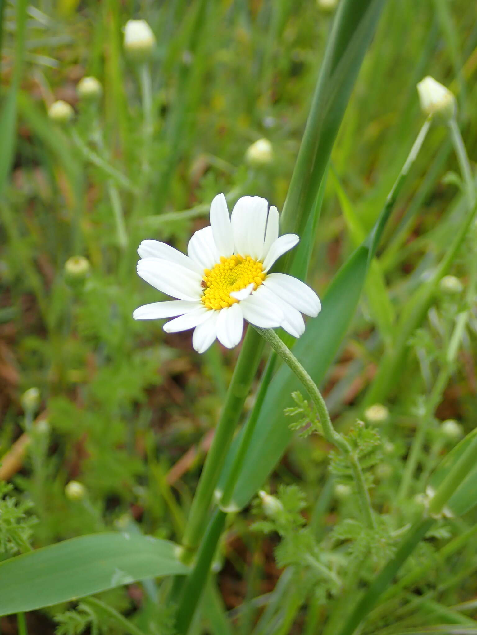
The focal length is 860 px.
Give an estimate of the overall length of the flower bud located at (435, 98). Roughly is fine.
That's around 1 cm.

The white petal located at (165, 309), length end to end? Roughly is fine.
1 cm or so.

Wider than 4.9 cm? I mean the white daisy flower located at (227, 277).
no

